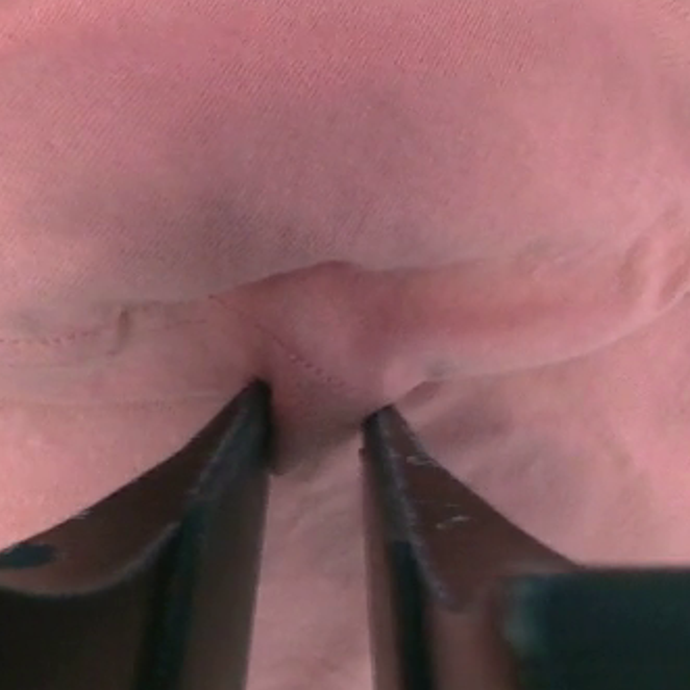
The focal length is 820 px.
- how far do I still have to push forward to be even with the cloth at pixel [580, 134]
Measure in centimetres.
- 3.0 centimetres from the fingertips.
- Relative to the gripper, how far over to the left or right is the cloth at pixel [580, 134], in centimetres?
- It's 4.5 centimetres right.
